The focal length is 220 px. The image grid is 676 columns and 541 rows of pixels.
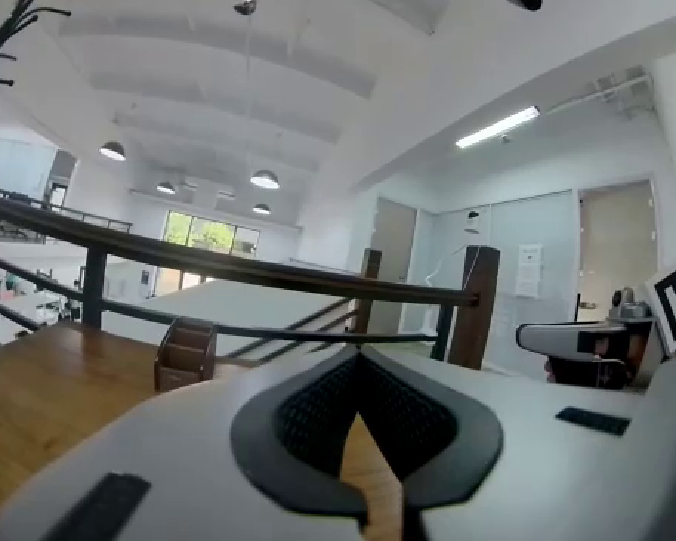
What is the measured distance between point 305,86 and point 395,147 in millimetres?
2177

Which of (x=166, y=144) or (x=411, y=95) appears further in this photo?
(x=166, y=144)

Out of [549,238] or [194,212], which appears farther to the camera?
[194,212]

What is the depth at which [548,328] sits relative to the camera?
0.15 m

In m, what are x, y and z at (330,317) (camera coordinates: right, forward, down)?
(-0.082, 2.416, 0.505)

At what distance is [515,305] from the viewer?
252.9 cm

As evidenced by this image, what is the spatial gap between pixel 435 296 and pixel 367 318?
5.088 ft

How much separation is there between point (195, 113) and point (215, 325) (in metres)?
5.14

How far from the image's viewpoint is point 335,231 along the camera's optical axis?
4.12m

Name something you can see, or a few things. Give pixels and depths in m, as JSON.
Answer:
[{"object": "dark railing", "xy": [252, 278], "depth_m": 0.685}, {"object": "small brown box", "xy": [185, 354], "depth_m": 0.438}]

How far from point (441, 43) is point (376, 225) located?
108.22 inches

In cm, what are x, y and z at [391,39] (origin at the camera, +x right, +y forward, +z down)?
(59.2, 174.9, -272.7)

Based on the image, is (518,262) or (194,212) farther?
(194,212)

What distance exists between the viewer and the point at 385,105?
7.379 ft

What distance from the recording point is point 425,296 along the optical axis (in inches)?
36.94

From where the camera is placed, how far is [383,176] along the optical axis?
8.011 ft

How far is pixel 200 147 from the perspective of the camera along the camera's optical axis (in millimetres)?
4507

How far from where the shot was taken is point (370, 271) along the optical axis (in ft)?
7.79
